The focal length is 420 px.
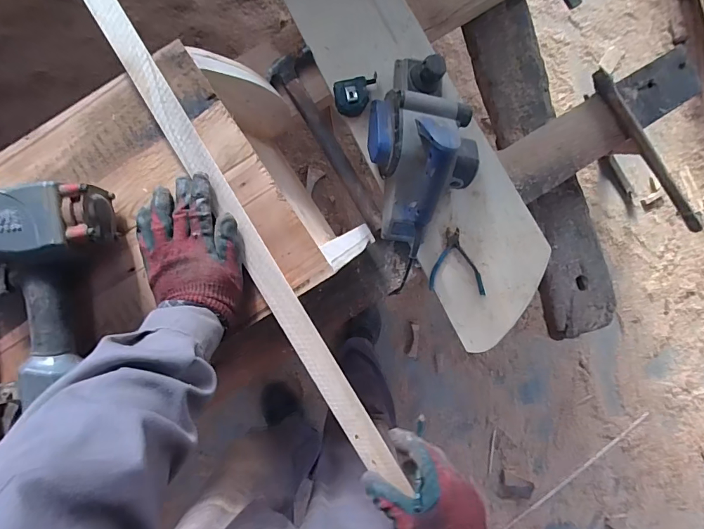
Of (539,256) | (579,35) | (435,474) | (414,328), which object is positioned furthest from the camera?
(579,35)

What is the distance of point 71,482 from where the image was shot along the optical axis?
0.223 metres

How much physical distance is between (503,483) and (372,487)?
1062 mm

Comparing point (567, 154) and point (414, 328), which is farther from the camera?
point (414, 328)

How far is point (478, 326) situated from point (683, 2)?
60.01 inches

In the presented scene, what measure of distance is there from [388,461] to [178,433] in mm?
272

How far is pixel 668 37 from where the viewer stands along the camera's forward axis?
1.463 metres

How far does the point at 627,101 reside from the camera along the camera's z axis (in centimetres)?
85.0

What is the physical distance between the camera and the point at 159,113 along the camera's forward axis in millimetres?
494

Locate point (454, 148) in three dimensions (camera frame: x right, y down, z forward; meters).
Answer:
(0.152, -0.173, 0.619)

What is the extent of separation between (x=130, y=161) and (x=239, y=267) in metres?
0.193

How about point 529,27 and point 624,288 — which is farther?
point 624,288

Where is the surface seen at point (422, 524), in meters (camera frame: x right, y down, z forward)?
(0.071, 0.261, 0.419)

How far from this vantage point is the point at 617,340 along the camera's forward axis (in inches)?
54.64

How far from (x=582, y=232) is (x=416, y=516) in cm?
70.5

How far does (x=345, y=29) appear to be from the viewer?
80.2 cm

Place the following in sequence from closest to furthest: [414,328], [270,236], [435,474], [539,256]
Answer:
[435,474] < [270,236] < [539,256] < [414,328]

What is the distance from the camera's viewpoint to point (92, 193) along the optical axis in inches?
17.53

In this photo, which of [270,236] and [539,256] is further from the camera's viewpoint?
[539,256]

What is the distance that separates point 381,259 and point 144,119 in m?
0.445

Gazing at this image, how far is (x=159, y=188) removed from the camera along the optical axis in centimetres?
49.4

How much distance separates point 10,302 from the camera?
46.0 centimetres

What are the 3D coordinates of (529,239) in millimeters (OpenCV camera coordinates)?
(340, -48, 797)
